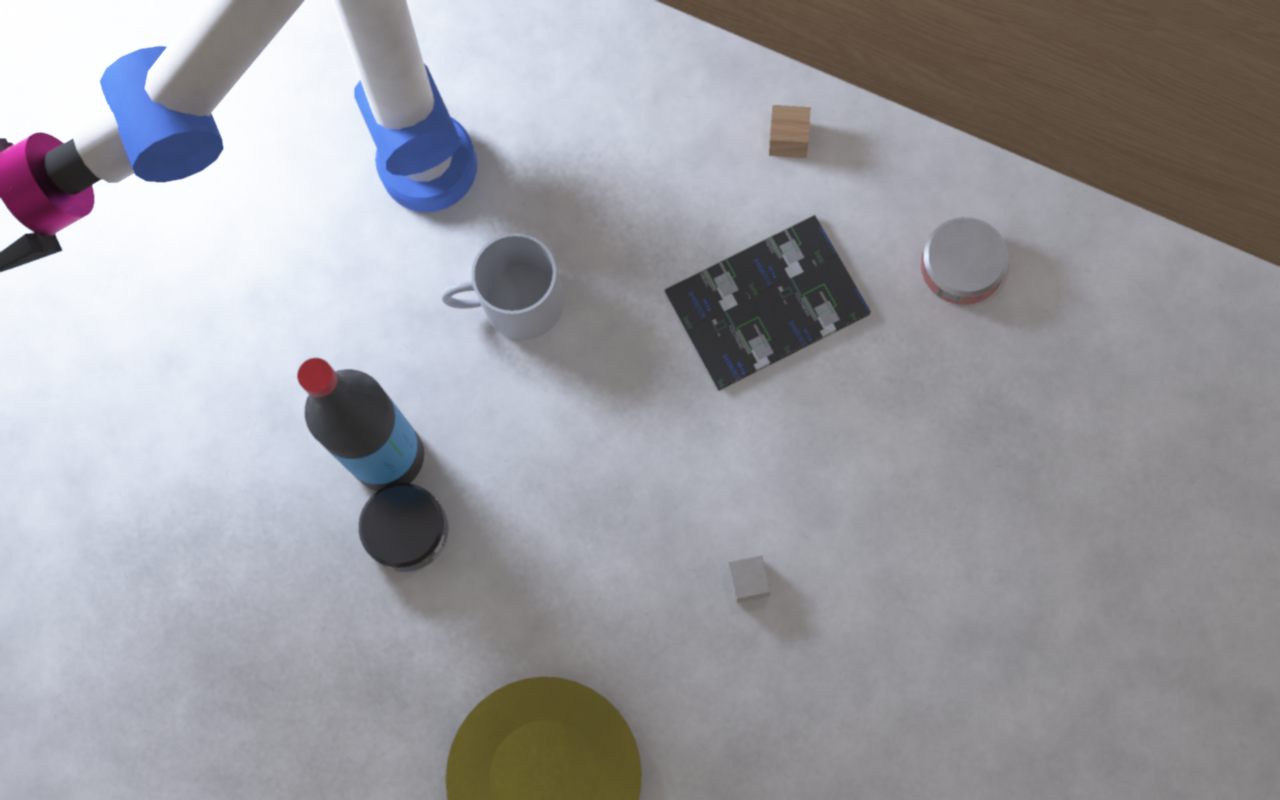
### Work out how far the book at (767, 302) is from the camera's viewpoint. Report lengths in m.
approximately 1.67 m

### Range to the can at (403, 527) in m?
approximately 1.60 m

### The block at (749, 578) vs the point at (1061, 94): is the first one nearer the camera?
yes

